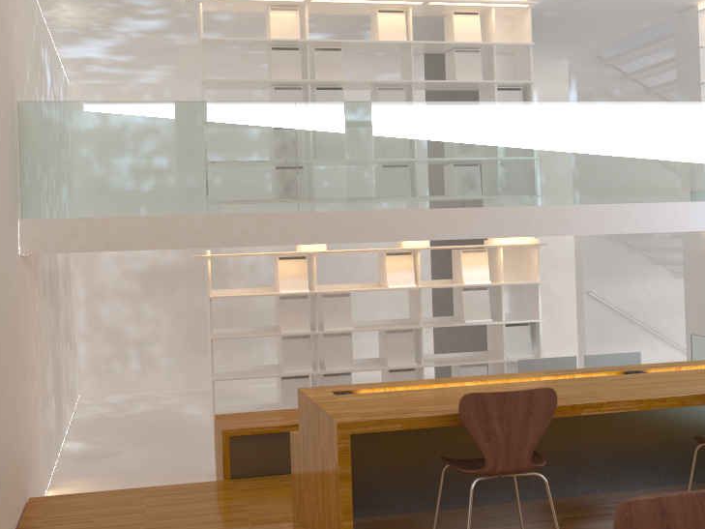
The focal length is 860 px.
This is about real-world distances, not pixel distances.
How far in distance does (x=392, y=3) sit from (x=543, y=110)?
169 cm

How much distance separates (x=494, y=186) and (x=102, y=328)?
617 cm

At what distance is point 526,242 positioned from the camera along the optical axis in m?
7.50

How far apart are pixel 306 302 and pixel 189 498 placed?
220 centimetres

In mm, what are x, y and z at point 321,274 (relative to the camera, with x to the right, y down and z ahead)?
(-410, 126, 11297)

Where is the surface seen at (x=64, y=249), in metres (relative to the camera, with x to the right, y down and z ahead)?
(-1.84, -0.10, 5.39)

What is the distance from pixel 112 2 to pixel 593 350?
21.5 ft

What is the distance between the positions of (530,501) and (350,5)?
4.50 metres

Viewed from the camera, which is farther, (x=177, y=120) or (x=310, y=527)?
(x=177, y=120)

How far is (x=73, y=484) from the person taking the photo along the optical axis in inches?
263

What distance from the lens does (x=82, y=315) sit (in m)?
10.5

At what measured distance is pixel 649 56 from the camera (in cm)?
1025

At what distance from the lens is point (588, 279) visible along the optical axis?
10.1 metres

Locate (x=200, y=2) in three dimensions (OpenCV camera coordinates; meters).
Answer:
(-1.22, -2.11, 6.78)

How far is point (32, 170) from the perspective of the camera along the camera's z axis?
543cm

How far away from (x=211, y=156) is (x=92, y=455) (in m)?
3.37

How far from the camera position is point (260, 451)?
5.81 meters

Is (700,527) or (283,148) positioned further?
(283,148)

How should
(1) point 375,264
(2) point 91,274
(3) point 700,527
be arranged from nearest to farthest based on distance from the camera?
(3) point 700,527, (2) point 91,274, (1) point 375,264

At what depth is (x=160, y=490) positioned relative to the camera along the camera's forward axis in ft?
18.1

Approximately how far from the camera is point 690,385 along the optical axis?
3.73m

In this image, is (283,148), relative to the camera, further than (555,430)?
Yes

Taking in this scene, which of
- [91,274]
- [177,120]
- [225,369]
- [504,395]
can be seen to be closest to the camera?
[504,395]
